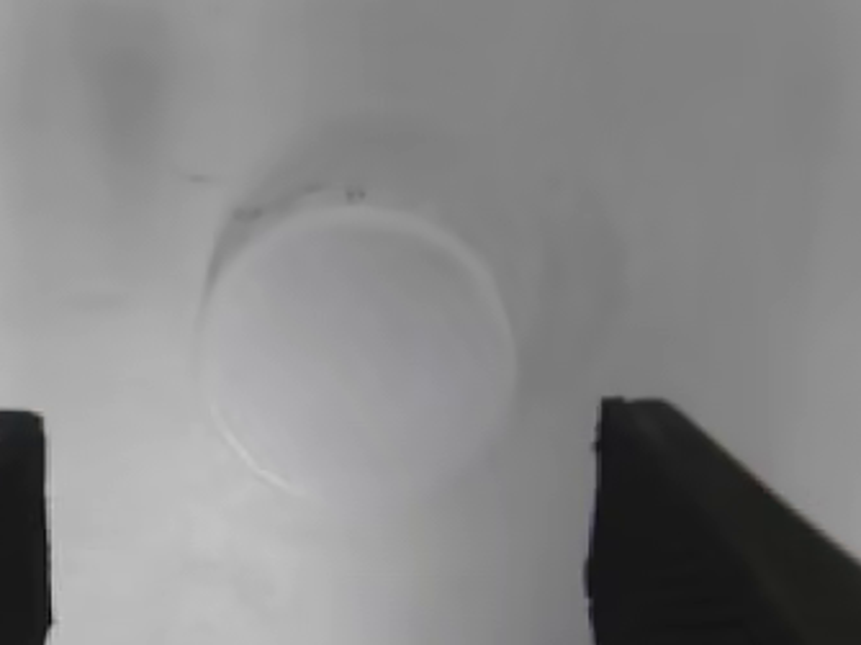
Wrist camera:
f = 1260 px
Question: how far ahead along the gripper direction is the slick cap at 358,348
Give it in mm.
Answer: Looks like 39 millimetres.

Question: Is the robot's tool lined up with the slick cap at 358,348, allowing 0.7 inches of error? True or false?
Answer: True.

